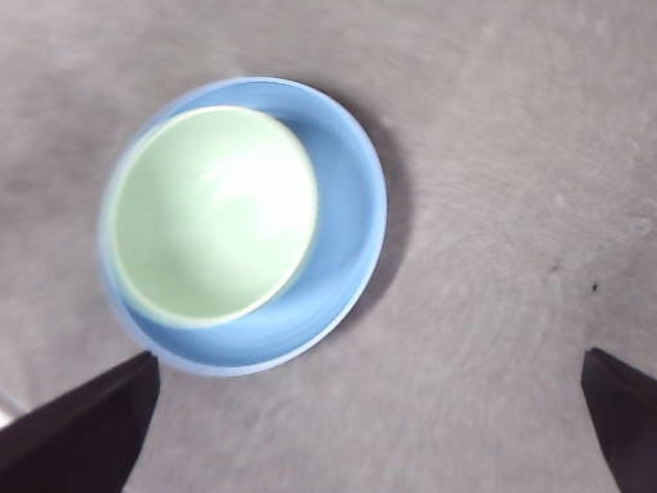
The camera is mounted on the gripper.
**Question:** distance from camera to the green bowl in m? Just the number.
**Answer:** 0.391

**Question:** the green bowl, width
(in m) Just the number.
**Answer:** 0.133

